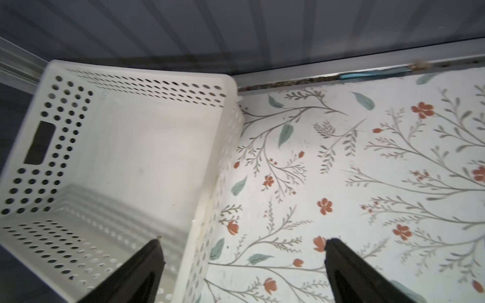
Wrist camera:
The white basket at (228, 104): how do the jaws need to move on all three axes to get there, in m? Round it.
left 0.01; up 0.05; forward 0.11
